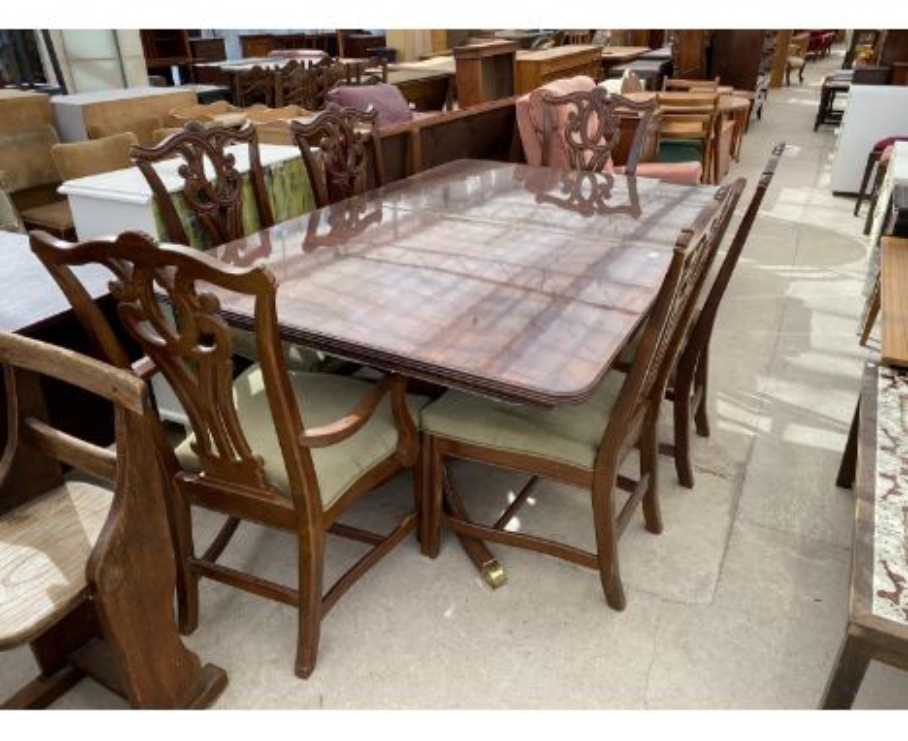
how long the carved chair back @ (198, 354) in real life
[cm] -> It comes to about 61cm.
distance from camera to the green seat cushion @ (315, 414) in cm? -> About 215cm.
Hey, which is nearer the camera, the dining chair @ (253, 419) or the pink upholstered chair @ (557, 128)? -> I'd say the dining chair.
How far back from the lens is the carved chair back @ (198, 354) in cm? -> 176cm or so.
